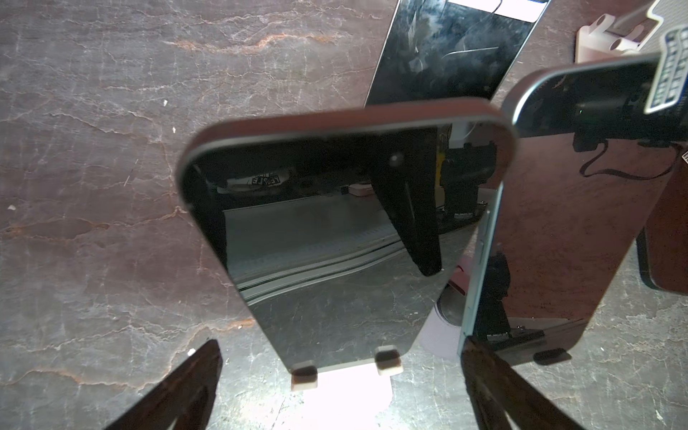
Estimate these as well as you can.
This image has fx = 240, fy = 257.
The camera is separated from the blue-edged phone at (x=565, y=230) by 3.9 in.
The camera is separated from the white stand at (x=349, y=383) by 7.4 in.
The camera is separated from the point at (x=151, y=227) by 8.1 in.
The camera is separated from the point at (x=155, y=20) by 9.9 in.
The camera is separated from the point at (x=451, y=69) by 5.5 in.
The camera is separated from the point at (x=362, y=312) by 3.9 in.
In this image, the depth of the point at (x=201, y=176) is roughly 1.8 in.
